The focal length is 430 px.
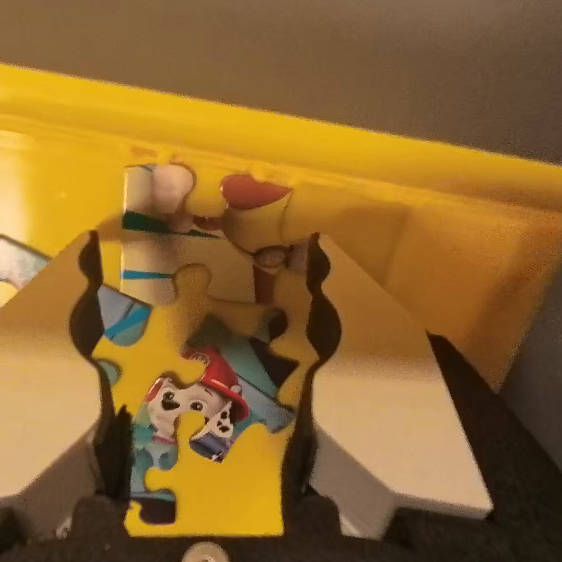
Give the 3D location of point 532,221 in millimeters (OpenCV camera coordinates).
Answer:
(58, -14, 115)

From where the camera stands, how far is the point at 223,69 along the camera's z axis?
0.444 feet

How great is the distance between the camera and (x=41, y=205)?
0.135m

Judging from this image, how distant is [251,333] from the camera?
0.541 feet

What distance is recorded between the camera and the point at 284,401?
0.179m

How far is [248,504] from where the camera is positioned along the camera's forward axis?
19.6 centimetres

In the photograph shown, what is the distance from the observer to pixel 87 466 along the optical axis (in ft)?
0.211

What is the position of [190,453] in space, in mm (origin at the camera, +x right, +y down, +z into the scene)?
(-41, 75, 182)

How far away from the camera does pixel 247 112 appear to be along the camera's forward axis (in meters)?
0.047

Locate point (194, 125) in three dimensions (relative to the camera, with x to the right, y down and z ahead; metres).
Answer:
(-0.010, -0.017, 0.046)

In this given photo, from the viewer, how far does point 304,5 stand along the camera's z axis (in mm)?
134

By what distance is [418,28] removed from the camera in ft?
0.465

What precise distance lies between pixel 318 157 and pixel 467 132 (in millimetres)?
125
